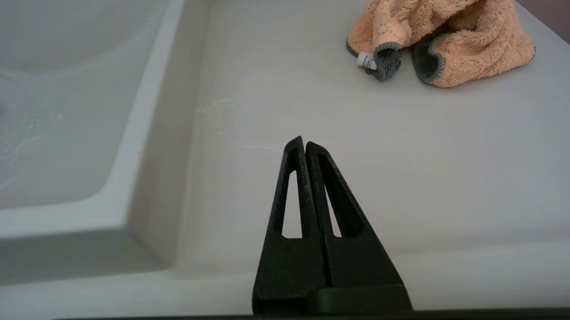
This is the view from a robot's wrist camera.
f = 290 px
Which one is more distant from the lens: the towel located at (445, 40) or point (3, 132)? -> point (3, 132)
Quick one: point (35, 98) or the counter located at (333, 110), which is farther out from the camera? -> point (35, 98)
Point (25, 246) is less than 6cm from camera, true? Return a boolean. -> False
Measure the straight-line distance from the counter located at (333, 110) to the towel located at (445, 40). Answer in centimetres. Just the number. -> 11.5
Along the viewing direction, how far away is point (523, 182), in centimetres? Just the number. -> 20.6
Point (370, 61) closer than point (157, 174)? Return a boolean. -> False
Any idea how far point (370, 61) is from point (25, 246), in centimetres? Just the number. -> 28.1
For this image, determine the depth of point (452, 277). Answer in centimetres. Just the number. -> 17.1
